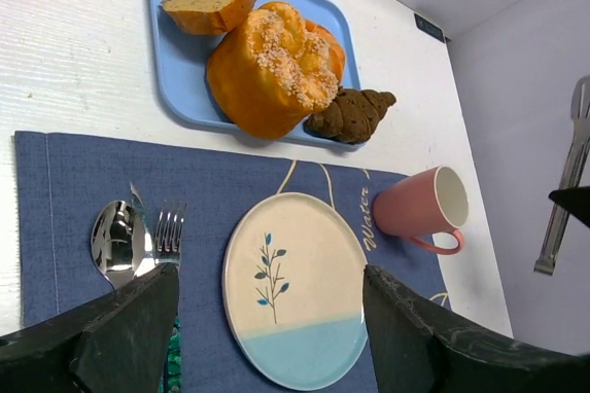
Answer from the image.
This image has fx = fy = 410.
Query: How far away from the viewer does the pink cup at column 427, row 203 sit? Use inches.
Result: 18.8
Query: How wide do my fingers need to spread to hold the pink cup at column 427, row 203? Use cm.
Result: 11.3
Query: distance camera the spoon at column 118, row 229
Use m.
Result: 0.304
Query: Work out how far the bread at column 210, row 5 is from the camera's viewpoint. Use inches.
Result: 14.5
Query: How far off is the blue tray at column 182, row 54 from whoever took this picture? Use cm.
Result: 40.5
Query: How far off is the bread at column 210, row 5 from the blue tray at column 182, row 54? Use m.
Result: 0.058
